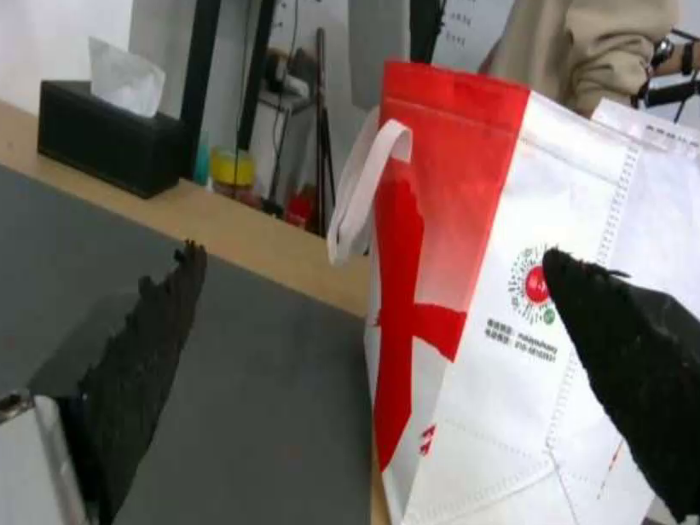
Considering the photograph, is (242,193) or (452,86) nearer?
(452,86)

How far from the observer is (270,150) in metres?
2.29

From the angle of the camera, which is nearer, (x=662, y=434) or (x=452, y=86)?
(x=662, y=434)

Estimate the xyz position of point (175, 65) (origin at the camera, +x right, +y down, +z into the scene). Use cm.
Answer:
(-42.1, -35.4, 98.0)

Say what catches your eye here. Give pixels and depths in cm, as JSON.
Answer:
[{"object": "takeout bag", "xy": [529, 295], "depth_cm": 30.9}]

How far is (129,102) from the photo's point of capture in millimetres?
732

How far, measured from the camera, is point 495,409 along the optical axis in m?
0.33

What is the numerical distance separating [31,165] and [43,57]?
0.27 metres

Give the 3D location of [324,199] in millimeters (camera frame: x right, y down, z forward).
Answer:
(-222, -387, 3386)

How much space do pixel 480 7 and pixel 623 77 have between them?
1796 mm

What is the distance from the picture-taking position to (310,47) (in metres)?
3.03

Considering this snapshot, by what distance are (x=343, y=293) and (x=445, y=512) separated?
15.46 inches

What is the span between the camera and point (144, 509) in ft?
1.03

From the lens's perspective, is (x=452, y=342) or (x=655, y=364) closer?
(x=655, y=364)

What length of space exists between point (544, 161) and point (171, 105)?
3.130 feet

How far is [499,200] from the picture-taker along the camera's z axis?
297mm

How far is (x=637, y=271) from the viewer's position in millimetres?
308

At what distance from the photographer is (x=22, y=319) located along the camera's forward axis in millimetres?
411
